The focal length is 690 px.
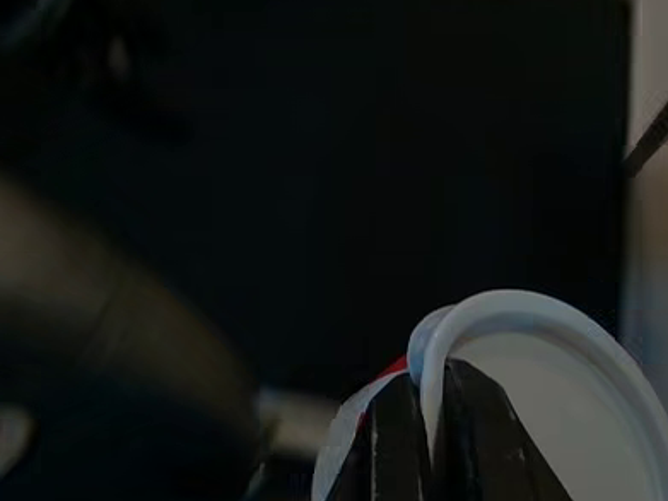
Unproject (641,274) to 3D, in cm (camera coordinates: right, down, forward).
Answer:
(40.4, 3.1, 89.1)

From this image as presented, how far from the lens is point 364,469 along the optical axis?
0.264 ft

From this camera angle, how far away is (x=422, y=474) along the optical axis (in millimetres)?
79

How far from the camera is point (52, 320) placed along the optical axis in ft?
1.109

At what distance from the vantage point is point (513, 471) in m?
0.079

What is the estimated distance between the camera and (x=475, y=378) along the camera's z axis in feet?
0.322

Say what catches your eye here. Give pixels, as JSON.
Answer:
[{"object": "white tub", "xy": [574, 488]}]

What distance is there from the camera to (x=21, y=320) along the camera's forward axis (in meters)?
0.331

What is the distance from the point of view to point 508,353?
14.4 centimetres

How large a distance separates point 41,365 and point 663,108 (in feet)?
2.278

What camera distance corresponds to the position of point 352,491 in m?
0.077

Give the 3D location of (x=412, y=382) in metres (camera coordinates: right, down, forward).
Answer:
(0.011, 0.019, 0.099)
